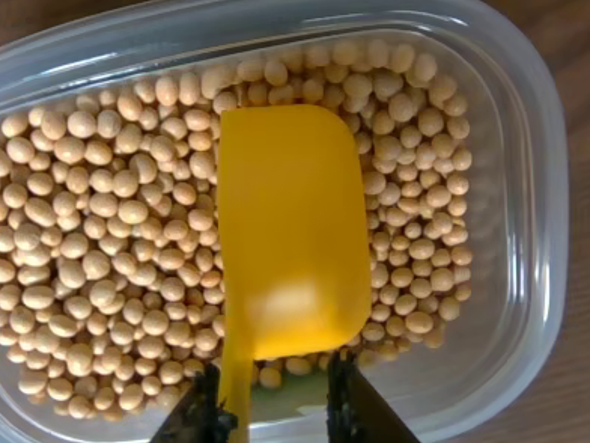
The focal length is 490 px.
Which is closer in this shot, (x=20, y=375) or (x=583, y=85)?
(x=20, y=375)

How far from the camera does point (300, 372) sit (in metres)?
0.149

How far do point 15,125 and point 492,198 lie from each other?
119 mm

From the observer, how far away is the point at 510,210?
121 millimetres

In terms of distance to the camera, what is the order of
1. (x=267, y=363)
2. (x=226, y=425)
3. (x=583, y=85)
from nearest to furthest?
1. (x=226, y=425)
2. (x=267, y=363)
3. (x=583, y=85)

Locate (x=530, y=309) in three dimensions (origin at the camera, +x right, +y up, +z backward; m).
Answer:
(0.058, -0.022, -0.124)

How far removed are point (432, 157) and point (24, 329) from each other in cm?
12.0

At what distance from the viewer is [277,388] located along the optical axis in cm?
14.6

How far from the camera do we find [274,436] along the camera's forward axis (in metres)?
0.136

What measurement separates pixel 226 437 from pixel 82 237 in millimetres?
76

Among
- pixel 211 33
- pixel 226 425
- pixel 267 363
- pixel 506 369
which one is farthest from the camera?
pixel 267 363

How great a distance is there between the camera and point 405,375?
0.143 meters

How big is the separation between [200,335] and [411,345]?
0.064 m

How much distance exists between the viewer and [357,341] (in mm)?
149

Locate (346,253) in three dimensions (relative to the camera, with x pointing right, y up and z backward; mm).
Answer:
(11, -7, -106)

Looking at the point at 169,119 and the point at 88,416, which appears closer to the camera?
the point at 169,119

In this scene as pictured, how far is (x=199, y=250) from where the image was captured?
13.3cm

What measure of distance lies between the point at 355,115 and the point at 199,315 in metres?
0.071

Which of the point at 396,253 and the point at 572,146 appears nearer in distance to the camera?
the point at 396,253

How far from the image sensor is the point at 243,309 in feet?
0.334

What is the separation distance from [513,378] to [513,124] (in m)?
0.064

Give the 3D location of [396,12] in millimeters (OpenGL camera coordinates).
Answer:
(20, 42, -101)

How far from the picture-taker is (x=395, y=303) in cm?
14.9
